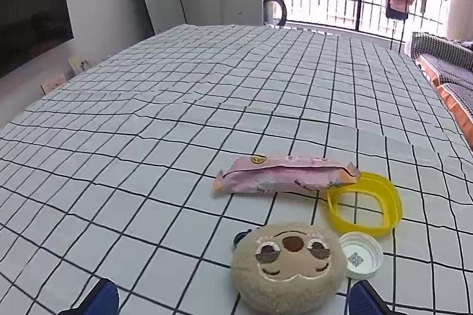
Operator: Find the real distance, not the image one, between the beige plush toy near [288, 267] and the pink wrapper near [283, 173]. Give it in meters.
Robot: 0.105 m
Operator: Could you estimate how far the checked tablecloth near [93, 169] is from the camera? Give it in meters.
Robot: 0.309 m
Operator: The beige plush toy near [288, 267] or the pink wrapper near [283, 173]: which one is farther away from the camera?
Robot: The pink wrapper
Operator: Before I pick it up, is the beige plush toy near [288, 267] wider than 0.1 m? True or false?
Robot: False
